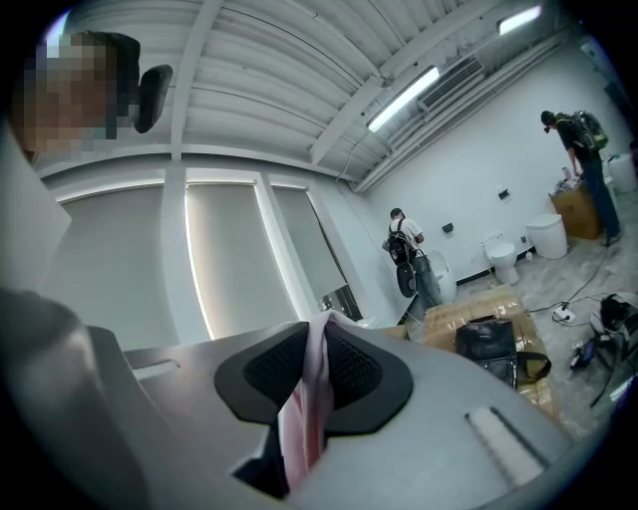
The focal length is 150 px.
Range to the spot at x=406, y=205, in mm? 2472 millimetres, roughly.
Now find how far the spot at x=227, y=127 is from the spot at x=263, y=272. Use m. About 1.519 metres.
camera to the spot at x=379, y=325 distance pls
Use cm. Around 167.2 centimetres.
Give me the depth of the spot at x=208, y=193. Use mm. 1283 millimetres or so.
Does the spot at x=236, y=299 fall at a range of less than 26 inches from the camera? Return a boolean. false
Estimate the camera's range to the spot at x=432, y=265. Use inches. I'd say 75.6 inches.
